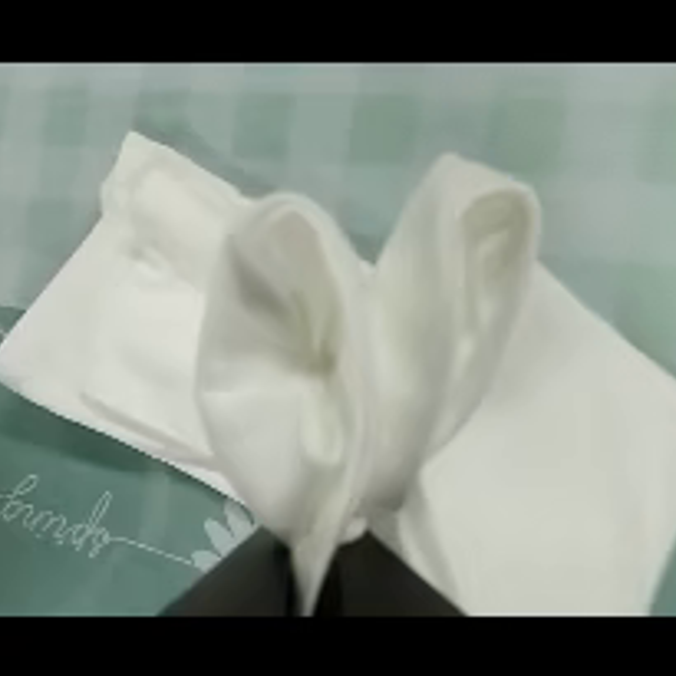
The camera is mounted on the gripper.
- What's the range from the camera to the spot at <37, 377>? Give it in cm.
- About 48.5 cm
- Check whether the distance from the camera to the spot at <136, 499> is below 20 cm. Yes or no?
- No
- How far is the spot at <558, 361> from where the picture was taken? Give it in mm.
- About 375 mm
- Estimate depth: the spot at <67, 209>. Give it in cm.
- About 52.7 cm
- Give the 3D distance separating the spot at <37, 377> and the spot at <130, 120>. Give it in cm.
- About 18.4 cm
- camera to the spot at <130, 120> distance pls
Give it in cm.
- About 51.4 cm
